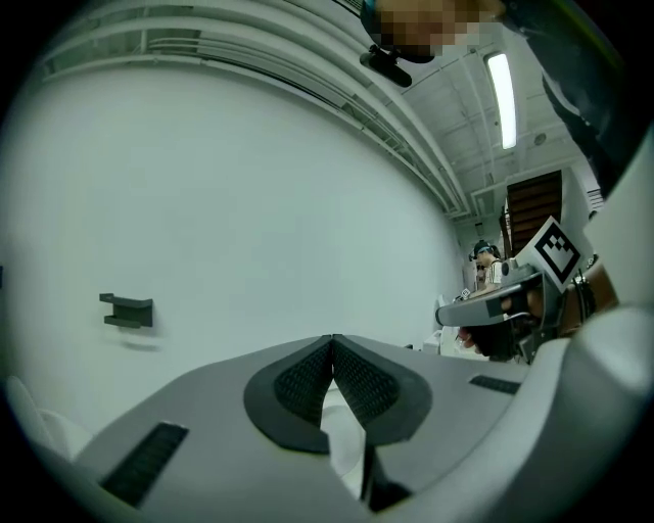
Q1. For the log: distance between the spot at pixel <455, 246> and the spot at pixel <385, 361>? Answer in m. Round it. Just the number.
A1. 3.9

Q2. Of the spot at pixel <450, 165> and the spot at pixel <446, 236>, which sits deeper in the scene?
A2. spot at pixel <446, 236>

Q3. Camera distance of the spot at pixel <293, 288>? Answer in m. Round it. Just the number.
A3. 0.6

